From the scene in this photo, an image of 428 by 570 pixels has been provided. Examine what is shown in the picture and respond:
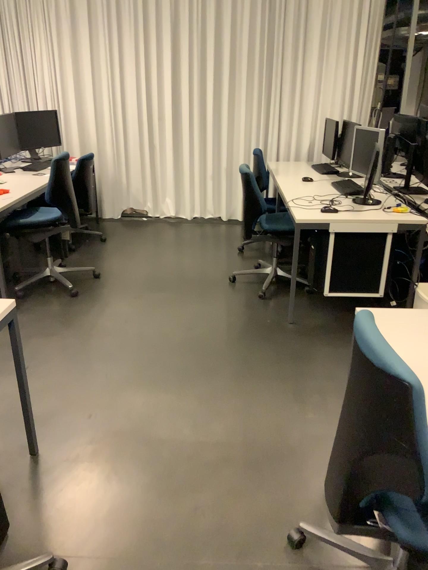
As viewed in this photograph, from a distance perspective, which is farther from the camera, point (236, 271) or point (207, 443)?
point (236, 271)

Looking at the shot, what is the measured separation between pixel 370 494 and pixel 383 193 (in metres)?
2.86

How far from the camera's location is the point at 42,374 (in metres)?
2.60

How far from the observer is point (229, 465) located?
201cm

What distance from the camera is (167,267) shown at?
417 centimetres

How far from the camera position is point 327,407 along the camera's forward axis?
236 cm

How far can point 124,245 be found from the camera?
4.73 m

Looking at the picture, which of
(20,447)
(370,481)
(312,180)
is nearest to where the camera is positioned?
(370,481)

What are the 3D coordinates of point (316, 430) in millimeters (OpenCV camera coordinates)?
(484, 707, 2223)

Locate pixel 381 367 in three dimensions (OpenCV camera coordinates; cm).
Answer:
(37, 20, 105)

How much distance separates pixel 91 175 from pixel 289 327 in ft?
8.95

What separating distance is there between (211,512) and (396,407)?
3.45 feet

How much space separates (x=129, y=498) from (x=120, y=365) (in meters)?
0.97

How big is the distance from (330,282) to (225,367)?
0.96 m

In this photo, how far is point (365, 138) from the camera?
369 centimetres

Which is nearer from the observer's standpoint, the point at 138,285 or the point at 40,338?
the point at 40,338

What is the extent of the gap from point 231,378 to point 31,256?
2593 mm

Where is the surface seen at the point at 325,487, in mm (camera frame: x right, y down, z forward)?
(328, 611, 1389)

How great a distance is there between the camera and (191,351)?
9.43 ft

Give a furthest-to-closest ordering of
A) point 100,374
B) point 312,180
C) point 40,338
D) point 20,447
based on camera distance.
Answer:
point 312,180 > point 40,338 > point 100,374 > point 20,447

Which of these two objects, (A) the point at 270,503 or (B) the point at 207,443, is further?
(B) the point at 207,443

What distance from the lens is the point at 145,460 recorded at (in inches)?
80.0

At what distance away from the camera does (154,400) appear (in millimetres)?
2422
